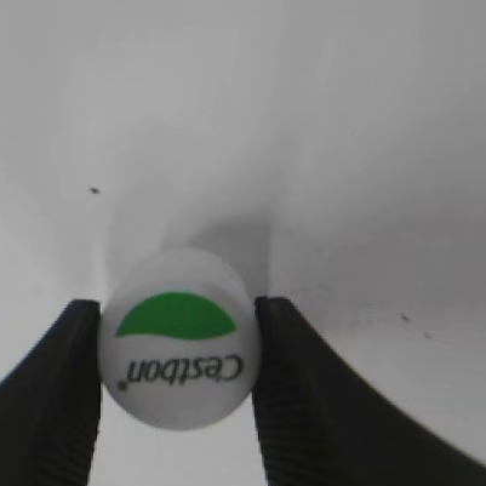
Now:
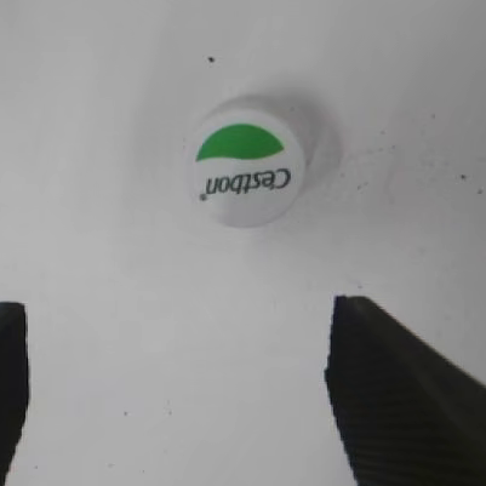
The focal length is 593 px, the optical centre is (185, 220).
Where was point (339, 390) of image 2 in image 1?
on the gripper
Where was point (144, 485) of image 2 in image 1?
out of view
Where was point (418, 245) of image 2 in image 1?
hidden
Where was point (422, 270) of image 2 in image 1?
hidden
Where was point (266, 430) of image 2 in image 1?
out of view
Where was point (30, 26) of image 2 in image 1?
out of view
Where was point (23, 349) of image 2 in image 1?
on the gripper
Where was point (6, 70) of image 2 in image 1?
out of view
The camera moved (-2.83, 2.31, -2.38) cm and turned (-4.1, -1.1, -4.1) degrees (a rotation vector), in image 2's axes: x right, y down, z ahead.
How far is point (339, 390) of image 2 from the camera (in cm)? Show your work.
In image 1: it moves with the camera, so can't triangulate
Depth by eye ≈ 11.4 cm
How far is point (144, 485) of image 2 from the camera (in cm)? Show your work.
In image 1: out of view, so can't triangulate
Depth by eye ≈ 19.3 cm
